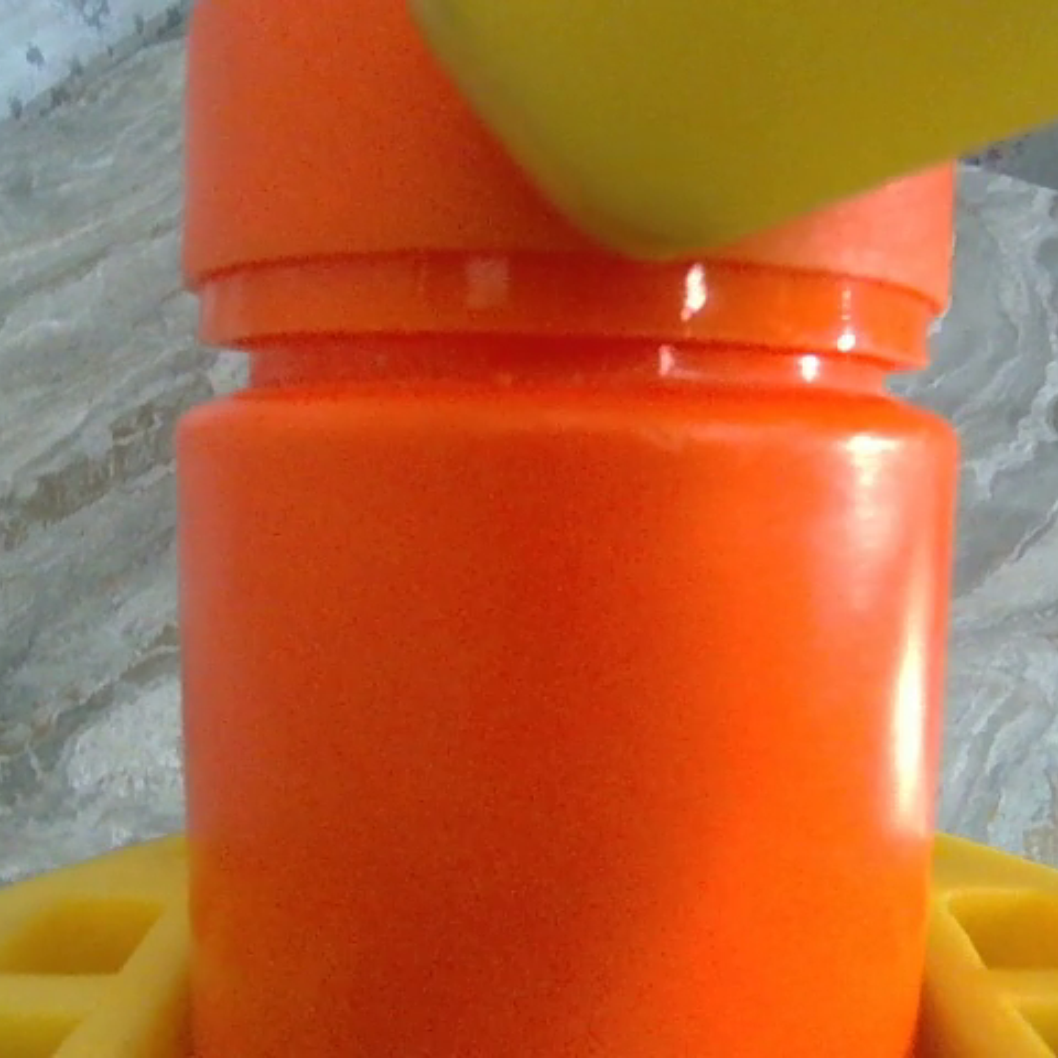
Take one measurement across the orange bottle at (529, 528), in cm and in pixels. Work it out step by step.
Actual size ≈ 5.0 cm
Endpoints: (181, 528), (951, 528)
Size in the image = 951 - 181 = 770 px
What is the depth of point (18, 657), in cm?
32.9
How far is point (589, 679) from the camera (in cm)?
4.7
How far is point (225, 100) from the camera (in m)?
0.053
